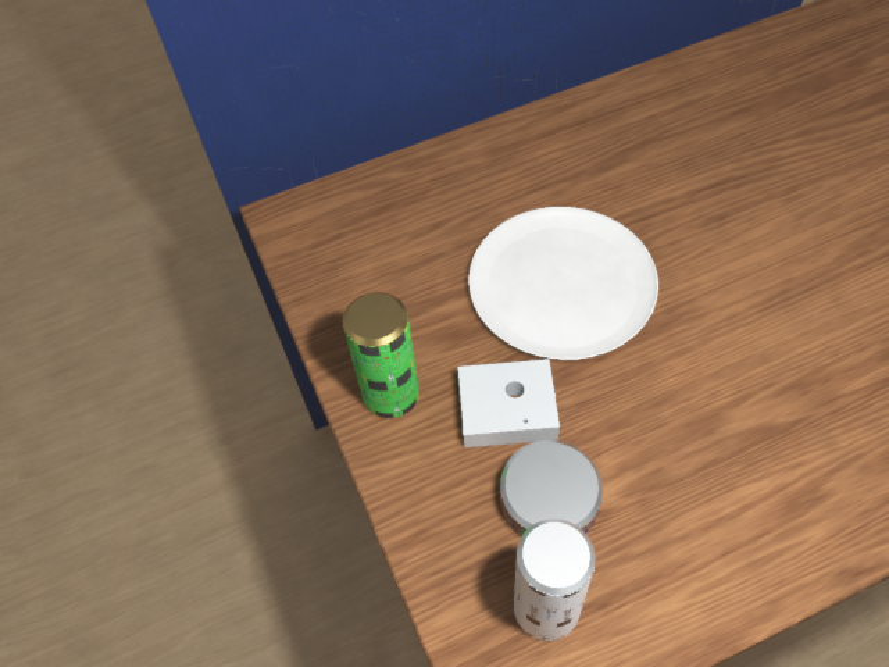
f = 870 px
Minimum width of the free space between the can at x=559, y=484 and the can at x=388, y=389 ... 4.2 in
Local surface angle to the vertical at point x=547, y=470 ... 90 deg
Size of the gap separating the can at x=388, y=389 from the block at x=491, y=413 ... 1.5 in
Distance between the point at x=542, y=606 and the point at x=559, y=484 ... 5.3 in
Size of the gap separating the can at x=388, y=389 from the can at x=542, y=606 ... 7.3 in
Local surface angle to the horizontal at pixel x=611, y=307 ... 0 deg
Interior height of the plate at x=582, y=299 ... 0.4 in
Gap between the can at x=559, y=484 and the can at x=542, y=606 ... 0.9 in
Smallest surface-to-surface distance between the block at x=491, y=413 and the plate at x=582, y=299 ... 0.3 in
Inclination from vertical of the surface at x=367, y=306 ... 90 deg
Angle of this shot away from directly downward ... 33 deg
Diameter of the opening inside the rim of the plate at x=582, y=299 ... 7.2 in
